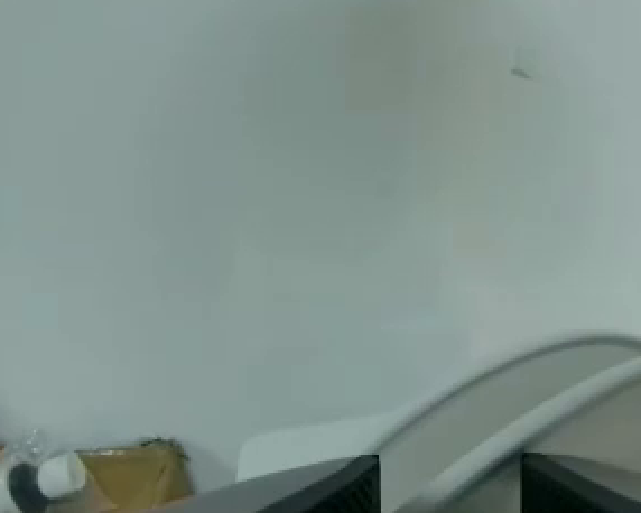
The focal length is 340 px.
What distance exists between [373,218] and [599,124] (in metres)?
0.329

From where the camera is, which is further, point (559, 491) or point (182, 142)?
point (182, 142)

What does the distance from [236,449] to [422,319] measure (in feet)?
0.819

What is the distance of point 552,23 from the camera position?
309 millimetres

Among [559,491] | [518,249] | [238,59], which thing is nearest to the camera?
[559,491]

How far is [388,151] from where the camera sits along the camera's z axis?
0.324m

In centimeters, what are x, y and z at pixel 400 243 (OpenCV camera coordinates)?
(7.8, -1.4, 33.4)

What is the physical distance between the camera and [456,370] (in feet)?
1.163

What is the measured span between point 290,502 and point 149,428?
357mm

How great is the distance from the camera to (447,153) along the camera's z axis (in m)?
0.325

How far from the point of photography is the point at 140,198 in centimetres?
31.8

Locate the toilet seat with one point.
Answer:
[633, 411]

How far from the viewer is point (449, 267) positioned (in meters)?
0.340

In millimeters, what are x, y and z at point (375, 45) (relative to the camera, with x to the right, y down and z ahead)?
(41, -206, 309)

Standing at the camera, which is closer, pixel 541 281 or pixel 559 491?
pixel 559 491

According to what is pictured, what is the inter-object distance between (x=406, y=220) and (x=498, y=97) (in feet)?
0.572

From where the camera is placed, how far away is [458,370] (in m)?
0.355

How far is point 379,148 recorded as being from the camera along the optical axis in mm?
323
